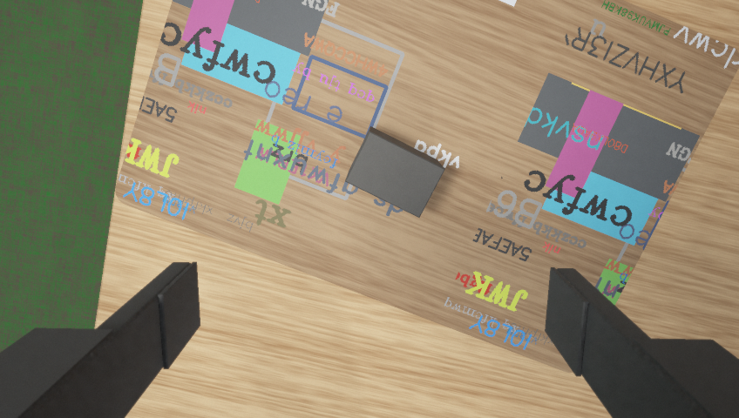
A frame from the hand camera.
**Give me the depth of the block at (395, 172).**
about 38.5cm

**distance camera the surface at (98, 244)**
about 117.1cm

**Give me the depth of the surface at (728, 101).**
about 43.3cm

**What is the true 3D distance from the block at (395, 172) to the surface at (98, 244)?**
about 99.3cm

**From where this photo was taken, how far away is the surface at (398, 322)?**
about 47.5cm

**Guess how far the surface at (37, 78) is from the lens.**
about 110.3cm

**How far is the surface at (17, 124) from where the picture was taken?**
about 112.2cm

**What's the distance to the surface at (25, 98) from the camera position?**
about 111.1cm

